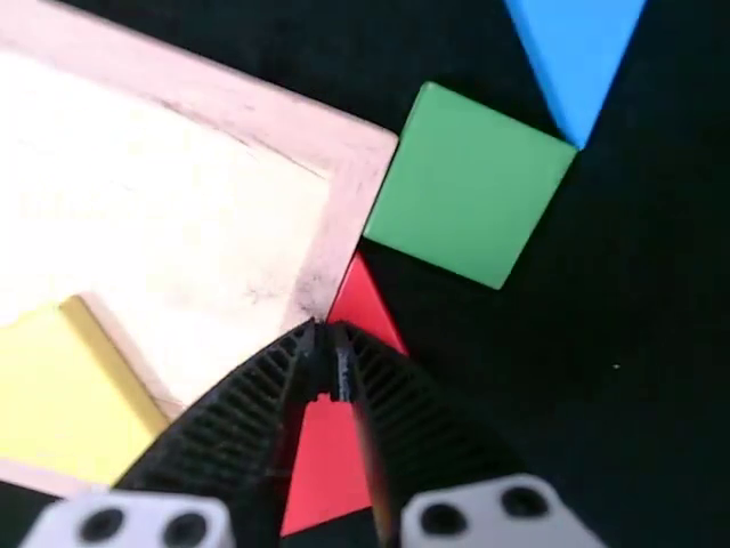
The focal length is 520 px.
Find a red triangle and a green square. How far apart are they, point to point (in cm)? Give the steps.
Red triangle: at (327, 490), depth: about 14.2 cm
Green square: at (475, 176), depth: about 11.2 cm
Gap across the image: about 8.7 cm
Depth gap = 14.2 - 11.2 = 3.0 cm
Distance = sqrt(gap across the image^2 + depth gap^2) = sqrt(8.7^2 + 3.0^2) = 9.2 cm
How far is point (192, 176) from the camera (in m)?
0.12
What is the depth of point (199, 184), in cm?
11.8
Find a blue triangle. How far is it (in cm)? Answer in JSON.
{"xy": [574, 39], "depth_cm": 10.3}
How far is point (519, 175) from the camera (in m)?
0.11
